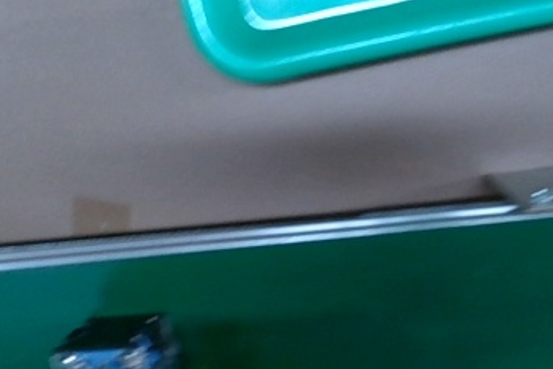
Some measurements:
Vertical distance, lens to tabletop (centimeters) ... 28.2
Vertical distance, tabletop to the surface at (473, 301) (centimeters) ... 7.0
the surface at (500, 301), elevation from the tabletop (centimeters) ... 7.0
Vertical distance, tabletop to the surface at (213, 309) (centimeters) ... 7.1
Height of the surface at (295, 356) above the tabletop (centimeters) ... 7.1
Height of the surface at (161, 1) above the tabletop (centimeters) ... 0.0
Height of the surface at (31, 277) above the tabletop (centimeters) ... 7.1
